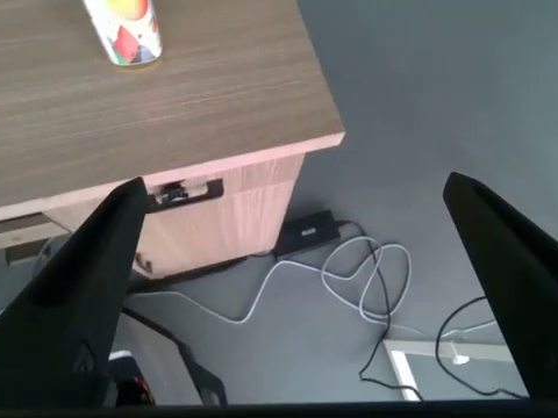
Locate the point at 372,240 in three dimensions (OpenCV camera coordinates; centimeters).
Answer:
(28.4, 9.5, 116.7)

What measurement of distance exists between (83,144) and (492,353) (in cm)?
71.9

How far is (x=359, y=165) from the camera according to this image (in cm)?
124.5

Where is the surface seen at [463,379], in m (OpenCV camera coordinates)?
(0.512, 0.474, 1.077)

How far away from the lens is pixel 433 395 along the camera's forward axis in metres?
1.066

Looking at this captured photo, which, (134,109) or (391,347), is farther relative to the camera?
(391,347)

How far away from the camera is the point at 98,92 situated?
0.422 m

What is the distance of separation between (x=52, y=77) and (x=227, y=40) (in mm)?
207

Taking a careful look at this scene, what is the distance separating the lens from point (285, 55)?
471 millimetres

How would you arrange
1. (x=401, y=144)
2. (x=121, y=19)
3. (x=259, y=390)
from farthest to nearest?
1. (x=401, y=144)
2. (x=259, y=390)
3. (x=121, y=19)

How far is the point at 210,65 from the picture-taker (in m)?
0.452

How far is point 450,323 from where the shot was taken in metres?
1.125

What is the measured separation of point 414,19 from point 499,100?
0.447 meters

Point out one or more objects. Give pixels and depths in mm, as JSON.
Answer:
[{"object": "bottle", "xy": [126, 28], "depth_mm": 372}]

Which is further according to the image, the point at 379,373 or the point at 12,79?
the point at 379,373

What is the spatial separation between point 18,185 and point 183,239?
1.166 feet

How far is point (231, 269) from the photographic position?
1102 mm

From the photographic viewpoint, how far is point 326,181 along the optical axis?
1212 millimetres
